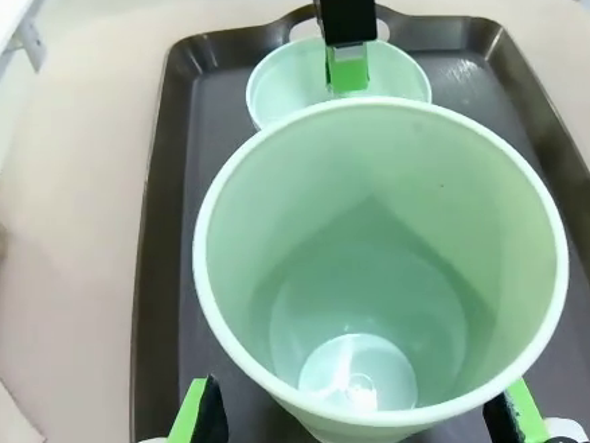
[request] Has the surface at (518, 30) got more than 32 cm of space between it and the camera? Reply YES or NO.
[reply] YES
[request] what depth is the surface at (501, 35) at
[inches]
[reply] 14.6 in
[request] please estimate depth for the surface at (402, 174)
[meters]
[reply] 0.139 m
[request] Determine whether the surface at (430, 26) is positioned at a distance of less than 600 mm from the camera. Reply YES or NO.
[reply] YES
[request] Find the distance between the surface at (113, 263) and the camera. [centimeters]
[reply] 29.9 cm
